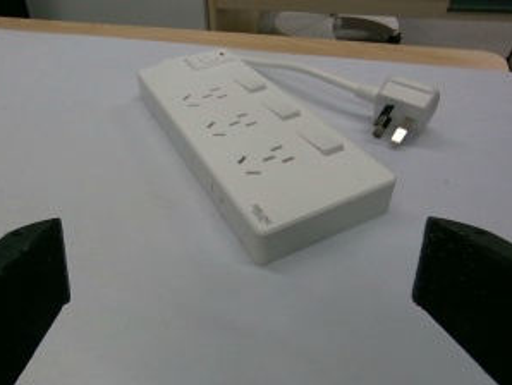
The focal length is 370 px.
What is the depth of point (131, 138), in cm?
29.1
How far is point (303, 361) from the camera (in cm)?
15.8
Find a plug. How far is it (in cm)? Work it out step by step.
Location: (408, 98)
Edge pixels: (392, 141), (412, 80)
Apparent span = sqrt((412 - 392)^2 + (141 - 80)^2) = 64 px
Actual span ≈ 4.0 cm
Depth = focal length * actual span / apparent span = 370 * 4.0 / 64 = 23.1 cm
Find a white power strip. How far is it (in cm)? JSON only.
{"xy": [292, 184], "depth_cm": 20.2}
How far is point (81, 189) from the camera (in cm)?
25.2
